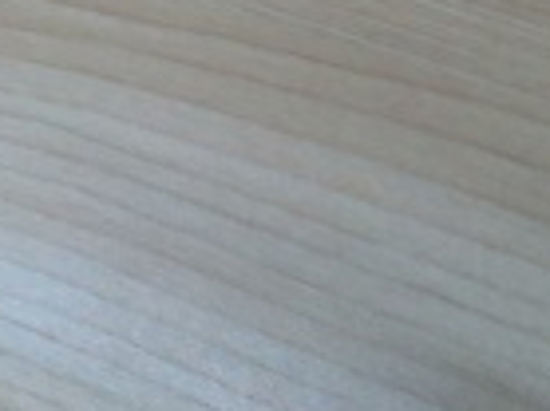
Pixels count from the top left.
Q1. Estimate depth: pixel (x=476, y=69).
A1. 163 millimetres.

Q2. How far from the camera would you say pixel (x=227, y=389) is?
A2. 139 millimetres.

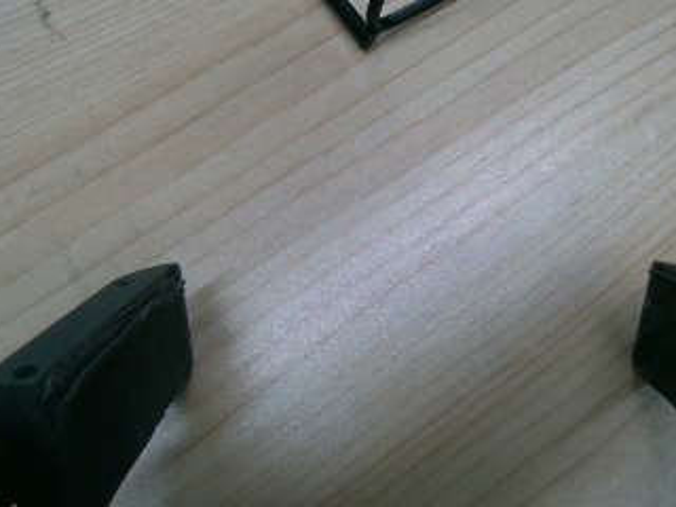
Q3. Estimate depth: pixel (x=170, y=478).
A3. 94 millimetres.

Q4. How far from the camera would you say pixel (x=256, y=362) is?
A4. 99 millimetres.

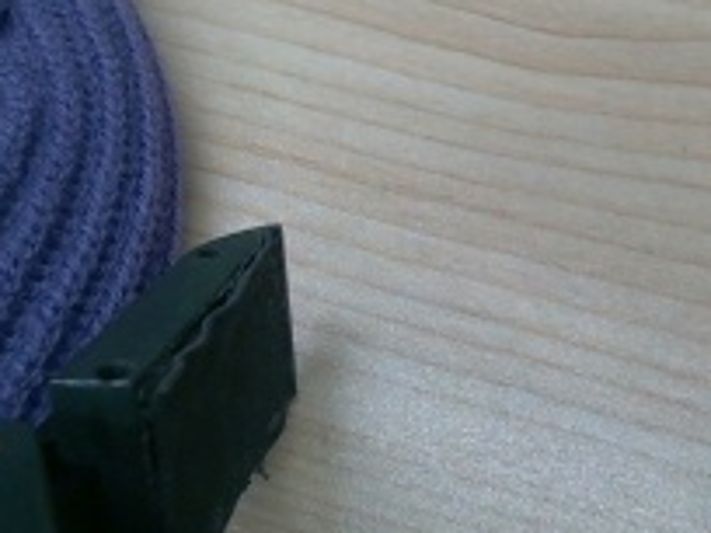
Q5. Estimate depth: pixel (x=339, y=273).
A5. 114 millimetres.

Q6. How far from the camera would you say pixel (x=162, y=168) is?
A6. 116 millimetres.

